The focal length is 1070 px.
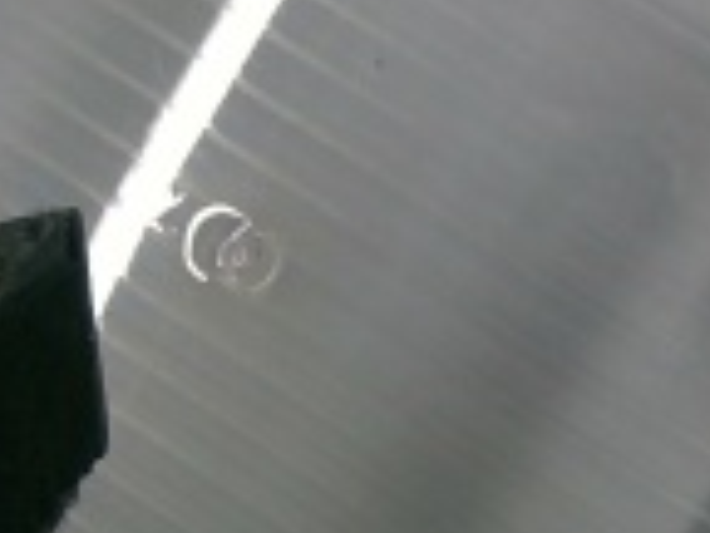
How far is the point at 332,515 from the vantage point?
203 millimetres

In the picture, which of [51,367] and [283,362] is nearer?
[51,367]

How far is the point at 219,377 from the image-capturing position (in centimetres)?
20.5

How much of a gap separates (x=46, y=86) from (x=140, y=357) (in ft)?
0.175

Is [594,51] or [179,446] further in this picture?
[179,446]

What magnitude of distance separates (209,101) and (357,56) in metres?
0.029

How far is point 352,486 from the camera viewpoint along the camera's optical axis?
202mm

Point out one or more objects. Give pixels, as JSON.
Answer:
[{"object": "clear plastic tray", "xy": [298, 2]}]

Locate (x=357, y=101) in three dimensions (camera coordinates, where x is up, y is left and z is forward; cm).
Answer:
(3.0, -0.1, 19.5)

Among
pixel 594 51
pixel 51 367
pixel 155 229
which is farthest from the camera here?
pixel 155 229

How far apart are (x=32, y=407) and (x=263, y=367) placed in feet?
0.391

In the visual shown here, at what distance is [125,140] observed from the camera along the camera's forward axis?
20.5 cm

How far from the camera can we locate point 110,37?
0.204 m

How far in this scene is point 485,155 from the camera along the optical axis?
0.190 metres

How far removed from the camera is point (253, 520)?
0.207 metres

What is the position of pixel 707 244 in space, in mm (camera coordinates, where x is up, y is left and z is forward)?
(4, -62, 183)

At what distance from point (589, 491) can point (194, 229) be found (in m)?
0.086

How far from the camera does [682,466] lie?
0.188m
